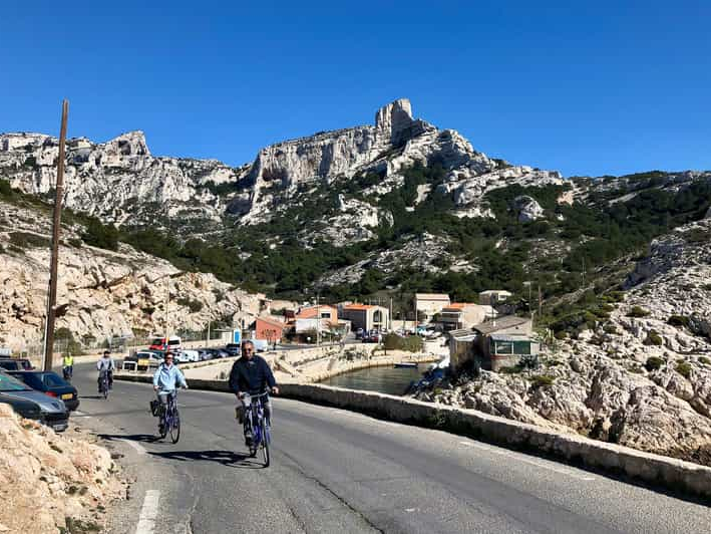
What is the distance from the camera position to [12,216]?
58.2 metres

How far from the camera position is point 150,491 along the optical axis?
721 centimetres

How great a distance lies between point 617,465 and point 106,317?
52.0 meters

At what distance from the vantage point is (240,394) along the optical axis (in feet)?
29.7

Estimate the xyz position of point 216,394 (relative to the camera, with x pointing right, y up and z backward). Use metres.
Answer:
(-5.38, -4.93, -22.51)

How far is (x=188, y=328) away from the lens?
216 ft

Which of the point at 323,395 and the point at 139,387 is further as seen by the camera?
the point at 139,387

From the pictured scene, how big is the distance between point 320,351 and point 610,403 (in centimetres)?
4228

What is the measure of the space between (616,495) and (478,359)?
92.7ft

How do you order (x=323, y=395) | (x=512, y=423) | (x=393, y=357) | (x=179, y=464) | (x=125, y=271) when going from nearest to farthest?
(x=179, y=464) → (x=512, y=423) → (x=323, y=395) → (x=125, y=271) → (x=393, y=357)

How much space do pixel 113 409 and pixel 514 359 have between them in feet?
72.9

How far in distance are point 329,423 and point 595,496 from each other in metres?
7.74

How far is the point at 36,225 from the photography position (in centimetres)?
5920

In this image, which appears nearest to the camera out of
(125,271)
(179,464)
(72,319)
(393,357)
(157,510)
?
(157,510)

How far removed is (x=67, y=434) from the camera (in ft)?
37.1

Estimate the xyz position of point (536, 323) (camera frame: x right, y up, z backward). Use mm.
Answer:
(13554, -4264, -44316)

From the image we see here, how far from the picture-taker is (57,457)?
6882 millimetres

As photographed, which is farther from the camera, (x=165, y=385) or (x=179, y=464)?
(x=165, y=385)

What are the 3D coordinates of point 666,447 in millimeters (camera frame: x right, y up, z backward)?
(12959, -7512, -24692)

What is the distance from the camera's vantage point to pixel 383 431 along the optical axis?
12.5 m

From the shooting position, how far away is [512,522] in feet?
19.8

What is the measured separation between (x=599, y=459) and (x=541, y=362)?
80.0 feet

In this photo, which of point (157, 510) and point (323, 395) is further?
point (323, 395)
